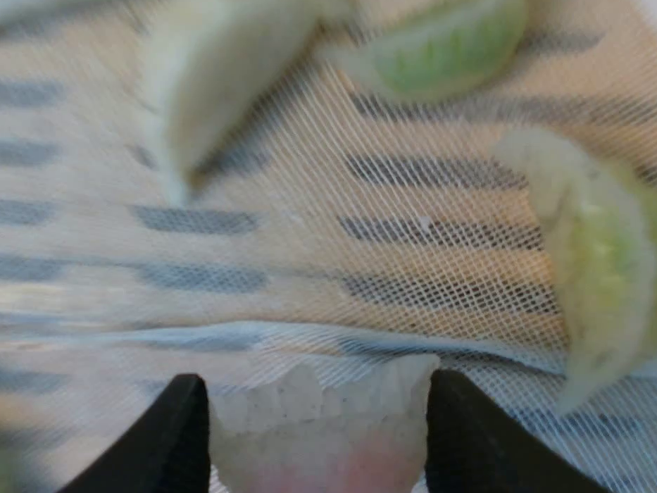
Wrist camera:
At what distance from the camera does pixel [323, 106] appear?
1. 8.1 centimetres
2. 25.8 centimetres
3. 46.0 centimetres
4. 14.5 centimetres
4. 14.5 centimetres
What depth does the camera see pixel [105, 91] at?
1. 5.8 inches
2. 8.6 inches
1. 5.8 inches
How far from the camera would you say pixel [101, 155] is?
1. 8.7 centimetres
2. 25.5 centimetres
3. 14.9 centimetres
3. 14.9 centimetres
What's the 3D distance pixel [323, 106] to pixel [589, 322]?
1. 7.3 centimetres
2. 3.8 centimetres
1. 7.3 centimetres
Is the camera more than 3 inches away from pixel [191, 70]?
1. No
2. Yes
2. Yes
